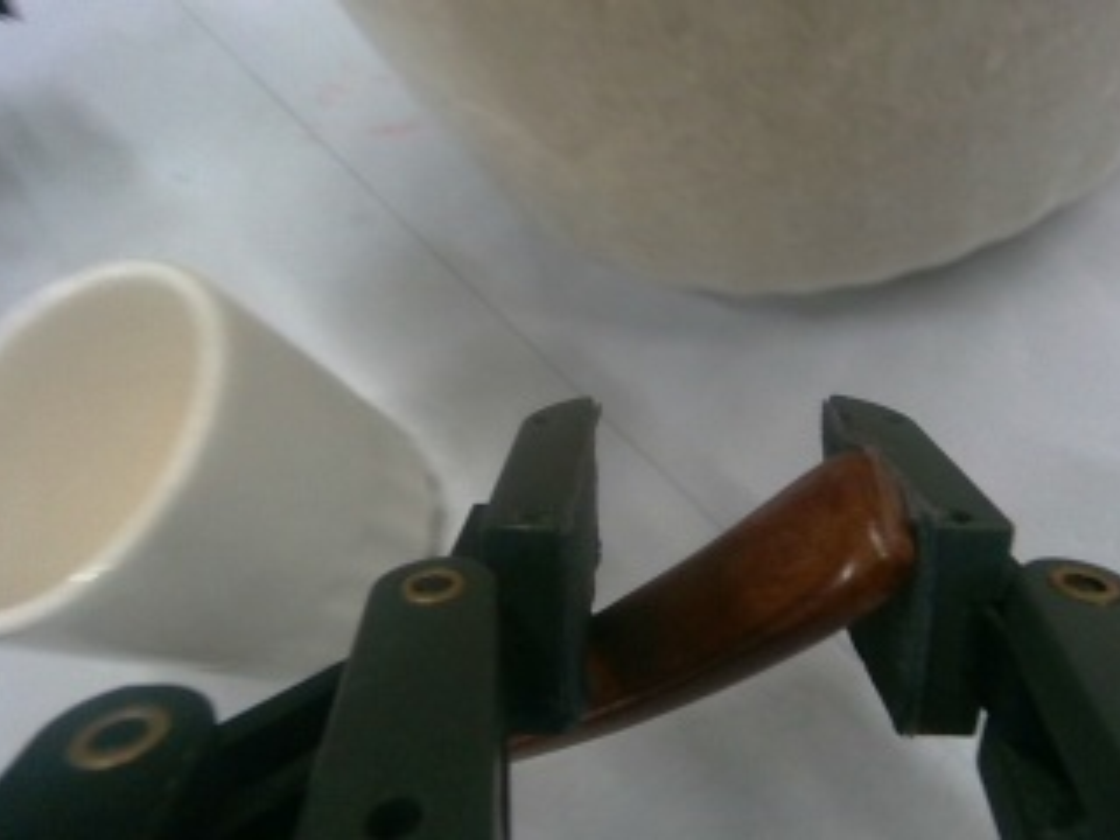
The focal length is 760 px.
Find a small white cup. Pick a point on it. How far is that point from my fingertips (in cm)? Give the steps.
Where the fingertips would meet: at (702, 463), depth ≈ 11.2 cm
Small white cup: at (166, 498), depth ≈ 10.5 cm
Ahead = object depth - fingertip depth = 10.5 - 11.2 = -0.7 cm
Right of the fingertips ≈ -7.5 cm
Down from the fingertips ≈ 0.5 cm
Distance = sqrt(ahead^2 + right^2 + down^2) = sqrt((-0.7)^2 + (-7.5)^2 + 0.5^2) = 7.5 cm
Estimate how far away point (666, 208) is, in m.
0.124
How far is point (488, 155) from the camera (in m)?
0.140
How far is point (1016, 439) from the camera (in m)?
0.141
